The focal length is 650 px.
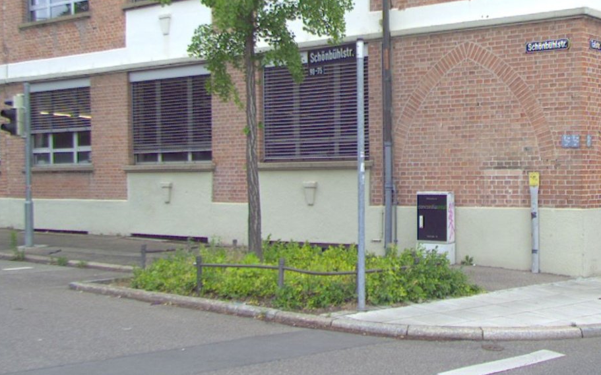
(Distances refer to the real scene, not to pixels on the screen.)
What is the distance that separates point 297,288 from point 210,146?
753cm

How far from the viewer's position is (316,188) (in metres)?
12.9

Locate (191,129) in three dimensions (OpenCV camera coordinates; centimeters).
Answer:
(-296, -154, 1854)

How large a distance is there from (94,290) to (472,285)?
504cm

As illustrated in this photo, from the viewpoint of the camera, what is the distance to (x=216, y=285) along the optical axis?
832 centimetres

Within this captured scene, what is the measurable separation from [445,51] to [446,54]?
0.21 ft

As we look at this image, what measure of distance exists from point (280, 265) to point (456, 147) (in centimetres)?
485

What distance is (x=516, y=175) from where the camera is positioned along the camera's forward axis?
35.3 feet

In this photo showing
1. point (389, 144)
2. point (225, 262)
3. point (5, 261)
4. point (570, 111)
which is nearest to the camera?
point (225, 262)

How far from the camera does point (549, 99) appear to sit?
10.4 m

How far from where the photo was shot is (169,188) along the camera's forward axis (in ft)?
49.7

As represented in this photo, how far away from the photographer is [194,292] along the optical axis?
8370 mm

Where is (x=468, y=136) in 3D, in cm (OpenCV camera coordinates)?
(295, -86, 1121)

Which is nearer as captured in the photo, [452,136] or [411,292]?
[411,292]

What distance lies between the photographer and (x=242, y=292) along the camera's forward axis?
8131 millimetres

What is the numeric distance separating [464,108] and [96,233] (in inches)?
385

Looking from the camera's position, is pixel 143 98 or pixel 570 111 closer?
pixel 570 111

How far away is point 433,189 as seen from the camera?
11199 mm

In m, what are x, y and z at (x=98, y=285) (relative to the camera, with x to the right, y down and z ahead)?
(-2.65, 1.26, 9.00)

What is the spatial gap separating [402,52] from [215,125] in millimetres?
4609

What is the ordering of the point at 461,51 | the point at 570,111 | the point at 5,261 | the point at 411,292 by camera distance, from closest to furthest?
the point at 411,292 → the point at 570,111 → the point at 461,51 → the point at 5,261

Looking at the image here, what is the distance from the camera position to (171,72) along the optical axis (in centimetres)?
1524

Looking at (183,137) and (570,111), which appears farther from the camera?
(183,137)
